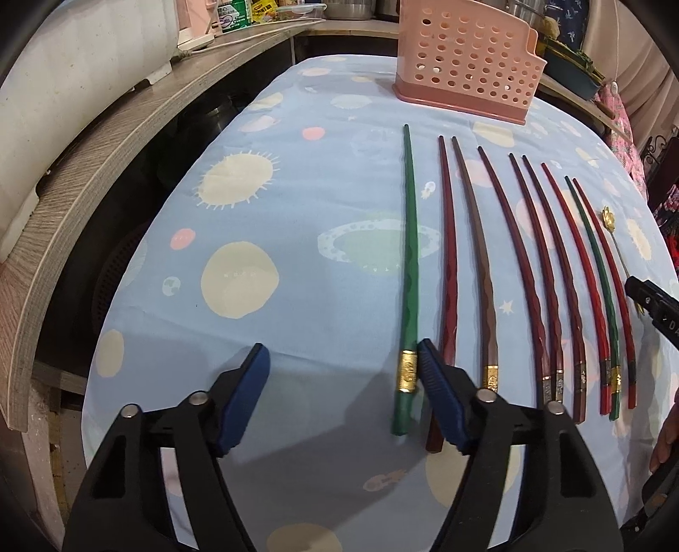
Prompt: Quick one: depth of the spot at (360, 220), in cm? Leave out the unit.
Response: 16

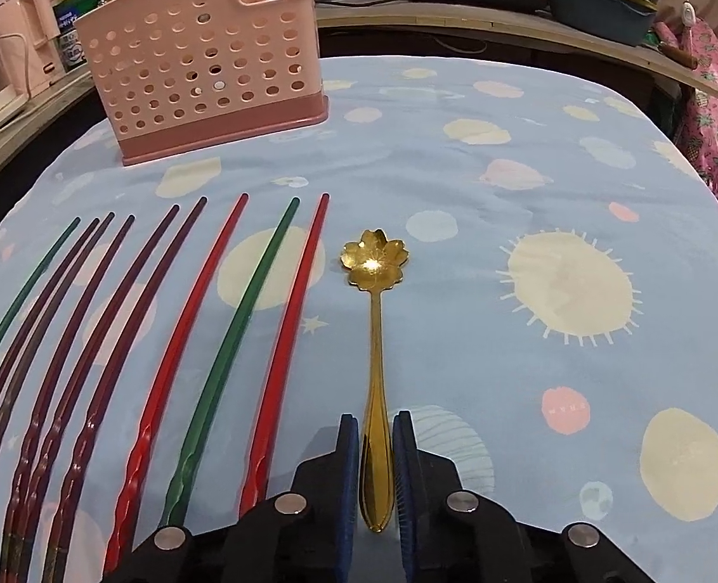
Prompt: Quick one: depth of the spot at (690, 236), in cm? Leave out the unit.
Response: 18

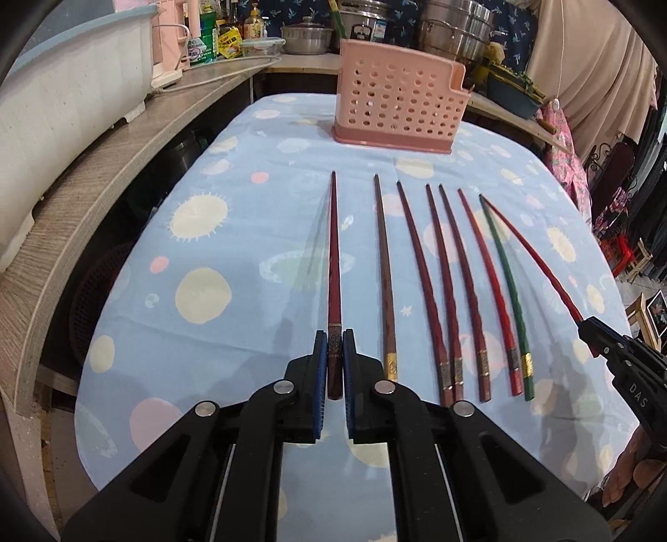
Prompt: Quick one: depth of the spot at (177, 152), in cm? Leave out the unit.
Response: 42

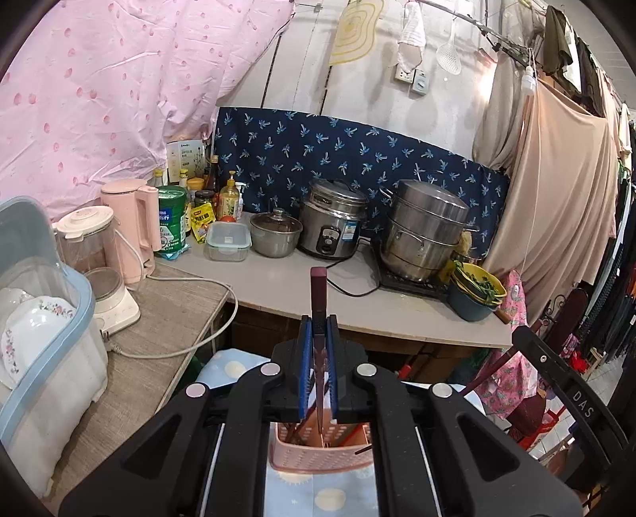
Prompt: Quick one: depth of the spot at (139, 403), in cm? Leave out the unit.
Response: 26

